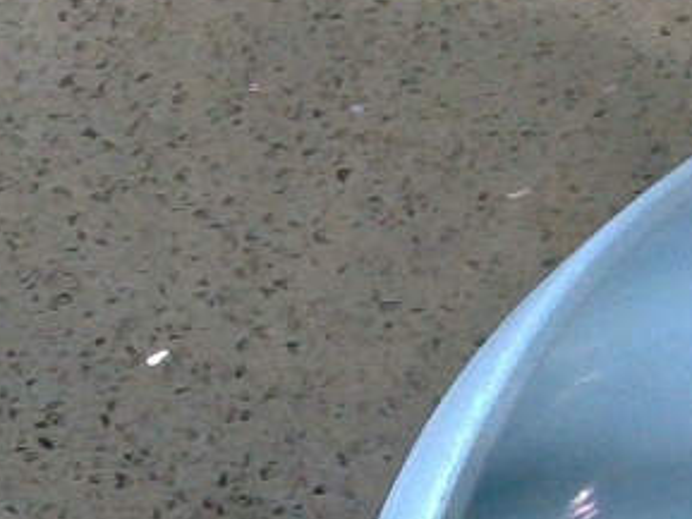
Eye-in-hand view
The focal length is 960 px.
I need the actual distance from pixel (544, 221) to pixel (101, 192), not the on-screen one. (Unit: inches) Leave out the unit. 3.4
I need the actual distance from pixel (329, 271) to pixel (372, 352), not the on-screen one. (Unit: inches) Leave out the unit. 0.7
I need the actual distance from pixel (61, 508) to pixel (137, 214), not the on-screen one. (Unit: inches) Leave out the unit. 2.3
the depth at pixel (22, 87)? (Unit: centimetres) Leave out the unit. 18.9
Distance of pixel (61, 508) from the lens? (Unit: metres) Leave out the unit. 0.161
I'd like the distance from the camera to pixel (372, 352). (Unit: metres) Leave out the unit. 0.181
